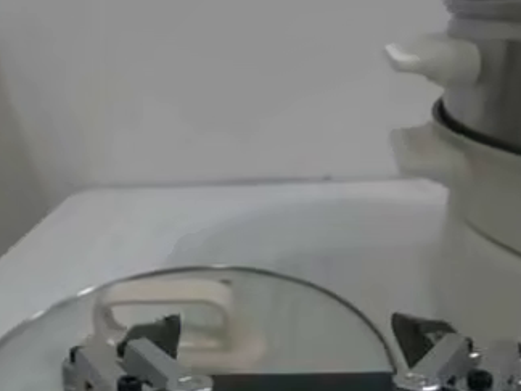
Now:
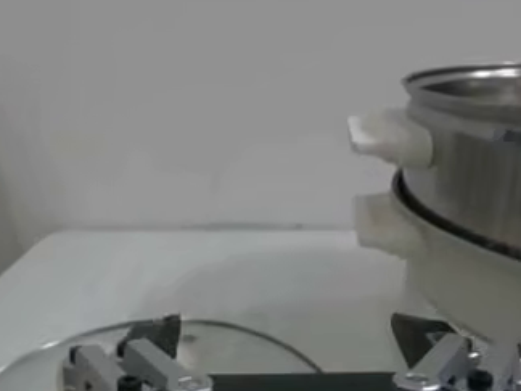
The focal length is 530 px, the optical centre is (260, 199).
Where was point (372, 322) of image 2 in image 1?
[413, 269]
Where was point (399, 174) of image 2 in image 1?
[440, 104]
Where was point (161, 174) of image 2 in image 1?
[185, 128]
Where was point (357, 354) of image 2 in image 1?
[394, 296]
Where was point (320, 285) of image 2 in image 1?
[352, 232]
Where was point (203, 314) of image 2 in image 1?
[235, 262]
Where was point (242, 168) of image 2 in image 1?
[267, 119]
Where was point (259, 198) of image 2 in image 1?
[285, 150]
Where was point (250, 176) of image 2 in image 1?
[275, 127]
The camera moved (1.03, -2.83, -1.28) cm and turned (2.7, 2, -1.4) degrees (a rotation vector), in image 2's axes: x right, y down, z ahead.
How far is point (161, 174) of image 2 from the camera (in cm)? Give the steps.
Match in image 1: (185, 128)
Lens distortion: small
With the camera's turn undone = (185, 128) rotated by (-2.7, -2, 1.4) degrees = (168, 151)
Shift in y = 151 − 174 = -23 px
Pixels from centre = 151 − 199 = -48 px
Depth = (focal length × move down − pixels from centre × move ahead) / shift = (530 × (-2.83) − (-48) × (-1.28)) / (-23) = (-1499.9 − 61.44) / (-23) = -1561.34 / (-23) = 67.9 cm
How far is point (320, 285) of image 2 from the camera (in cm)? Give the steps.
Match in image 1: (352, 232)
Lens distortion: small
With the camera's turn undone = (352, 232) rotated by (-2.7, -2, 1.4) degrees = (332, 259)
Shift in y = 259 − 285 = -26 px
Pixels from centre = 259 − 199 = 60 px
Depth = (focal length × move down − pixels from centre × move ahead) / shift = (530 × (-2.83) − 60 × (-1.28)) / (-26) = (-1499.9 − (-76.8)) / (-26) = -1423.1 / (-26) = 54.7 cm
